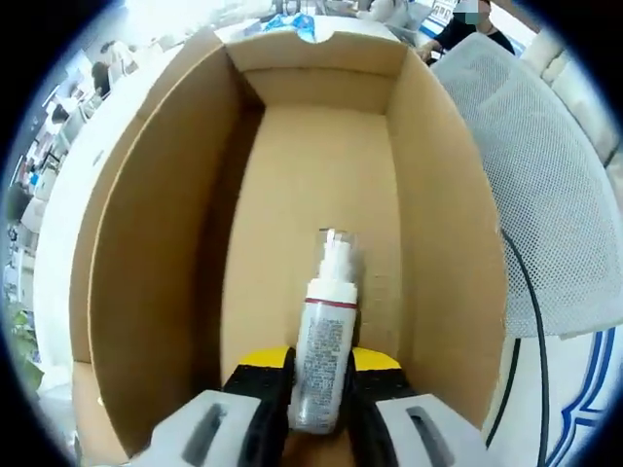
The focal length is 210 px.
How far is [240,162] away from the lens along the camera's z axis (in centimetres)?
15.1

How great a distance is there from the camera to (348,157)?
0.157 m

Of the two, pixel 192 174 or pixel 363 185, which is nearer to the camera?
pixel 192 174

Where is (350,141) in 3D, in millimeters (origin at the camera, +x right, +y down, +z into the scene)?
(26, -100, 161)

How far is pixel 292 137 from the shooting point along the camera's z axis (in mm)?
160

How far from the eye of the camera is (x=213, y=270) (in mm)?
132

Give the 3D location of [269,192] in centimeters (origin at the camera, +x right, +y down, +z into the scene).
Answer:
(-3.9, -4.6, 14.6)

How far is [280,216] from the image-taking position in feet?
0.466

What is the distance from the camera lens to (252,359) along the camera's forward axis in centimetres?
8.4

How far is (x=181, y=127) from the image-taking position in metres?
0.087

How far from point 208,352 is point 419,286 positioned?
0.483 ft

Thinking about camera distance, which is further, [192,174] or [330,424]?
[192,174]

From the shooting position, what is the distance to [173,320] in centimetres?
9.6

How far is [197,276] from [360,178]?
14.3cm

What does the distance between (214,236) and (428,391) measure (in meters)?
0.169

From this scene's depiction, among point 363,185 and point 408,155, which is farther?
point 363,185

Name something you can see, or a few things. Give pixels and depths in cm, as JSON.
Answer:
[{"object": "open cardboard shoe box", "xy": [146, 292], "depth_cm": 7.5}, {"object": "white pump bottle", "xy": [326, 341], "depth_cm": 9.5}]

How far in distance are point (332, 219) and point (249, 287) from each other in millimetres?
74
